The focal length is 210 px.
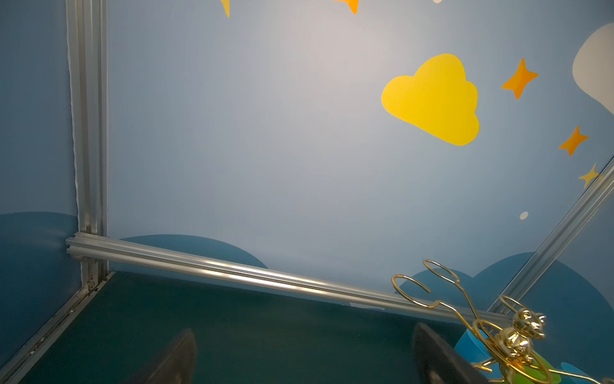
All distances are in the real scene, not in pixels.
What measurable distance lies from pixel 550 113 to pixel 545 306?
53.6cm

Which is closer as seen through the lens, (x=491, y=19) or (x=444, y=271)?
(x=491, y=19)

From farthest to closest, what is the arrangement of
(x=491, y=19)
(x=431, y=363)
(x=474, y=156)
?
(x=474, y=156) > (x=491, y=19) > (x=431, y=363)

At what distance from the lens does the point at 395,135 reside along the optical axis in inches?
18.34

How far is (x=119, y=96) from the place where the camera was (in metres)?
0.375

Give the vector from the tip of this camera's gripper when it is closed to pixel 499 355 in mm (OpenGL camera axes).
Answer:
(196, -79, -119)

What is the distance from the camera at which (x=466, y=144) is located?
0.497 meters

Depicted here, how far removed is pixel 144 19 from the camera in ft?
1.113

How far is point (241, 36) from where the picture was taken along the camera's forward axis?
14.26 inches

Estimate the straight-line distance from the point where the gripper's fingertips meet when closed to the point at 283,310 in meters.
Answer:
0.470

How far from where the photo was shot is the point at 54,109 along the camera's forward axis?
0.331m

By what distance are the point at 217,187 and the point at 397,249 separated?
1.615 ft

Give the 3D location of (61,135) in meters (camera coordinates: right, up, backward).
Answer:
(-0.391, 0.120, -0.352)

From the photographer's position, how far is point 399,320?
64.4cm

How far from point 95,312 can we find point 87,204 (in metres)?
0.190

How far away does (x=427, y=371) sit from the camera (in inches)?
3.14

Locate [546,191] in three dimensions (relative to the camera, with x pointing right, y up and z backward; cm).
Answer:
(66.7, 6.0, -59.1)

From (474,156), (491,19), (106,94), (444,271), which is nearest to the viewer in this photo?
(106,94)

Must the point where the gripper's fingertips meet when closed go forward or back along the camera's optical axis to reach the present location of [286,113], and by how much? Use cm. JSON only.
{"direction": "forward", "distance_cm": 32.5}

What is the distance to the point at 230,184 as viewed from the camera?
0.463 meters

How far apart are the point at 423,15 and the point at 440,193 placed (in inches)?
13.79

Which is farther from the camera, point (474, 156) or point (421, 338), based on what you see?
point (474, 156)

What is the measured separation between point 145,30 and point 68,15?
88 millimetres

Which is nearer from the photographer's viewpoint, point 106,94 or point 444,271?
point 106,94

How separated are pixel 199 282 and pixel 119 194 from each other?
0.240 metres

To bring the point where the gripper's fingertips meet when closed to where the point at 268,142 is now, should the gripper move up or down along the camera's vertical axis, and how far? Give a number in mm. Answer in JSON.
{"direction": "up", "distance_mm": 185}

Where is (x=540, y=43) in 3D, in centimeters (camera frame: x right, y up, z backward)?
(46.7, 31.4, -42.8)
